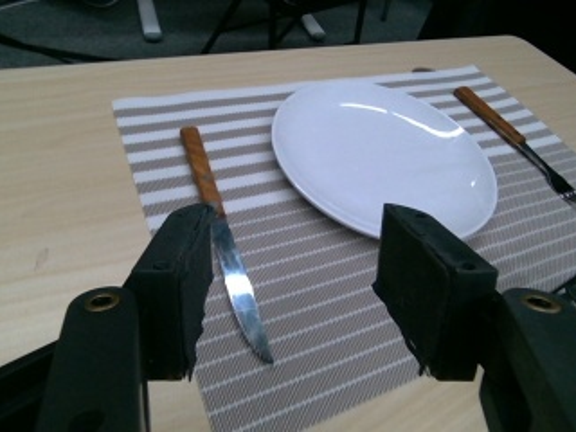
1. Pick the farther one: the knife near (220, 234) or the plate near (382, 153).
The plate.
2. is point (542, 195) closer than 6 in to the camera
No.
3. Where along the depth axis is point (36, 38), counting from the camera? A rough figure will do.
145 cm.
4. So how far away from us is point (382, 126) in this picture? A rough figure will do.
39 cm.
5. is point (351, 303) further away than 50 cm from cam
No.
